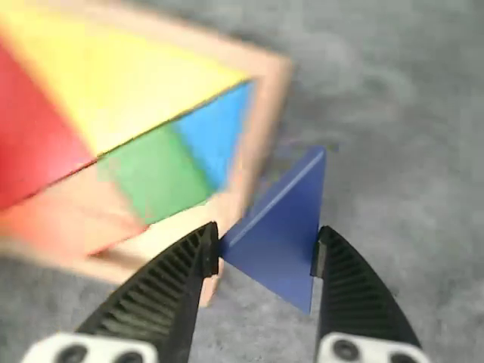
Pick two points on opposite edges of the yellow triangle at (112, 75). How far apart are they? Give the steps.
Actual size ≈ 4.8 cm
Edges: (91, 148), (126, 31)
Size in the image = √((126 − 91)² + (148 − 31)²) = 122 px
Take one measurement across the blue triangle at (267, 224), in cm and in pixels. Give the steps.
Actual size ≈ 2.8 cm
Edges: (239, 222), (318, 230)
Size in the image = √((318 − 239)² + (230 − 222)²) = 79 px
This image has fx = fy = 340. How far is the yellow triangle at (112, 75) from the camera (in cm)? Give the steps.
Depth = focal length × actual size / size in the image = 340 × 4.8 / 122 = 13.4 cm
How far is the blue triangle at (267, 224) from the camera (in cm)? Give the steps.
Depth = focal length × actual size / size in the image = 340 × 2.8 / 79 = 12.1 cm
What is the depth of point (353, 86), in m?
0.140
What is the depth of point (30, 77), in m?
0.133
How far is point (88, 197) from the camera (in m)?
0.152
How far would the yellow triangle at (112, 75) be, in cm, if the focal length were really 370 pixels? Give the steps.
Depth = focal length × actual size / size in the image = 370 × 4.8 / 122 = 14.6 cm
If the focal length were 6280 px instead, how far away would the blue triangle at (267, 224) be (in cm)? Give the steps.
Depth = focal length × actual size / size in the image = 6280 × 2.8 / 79 = 222.6 cm
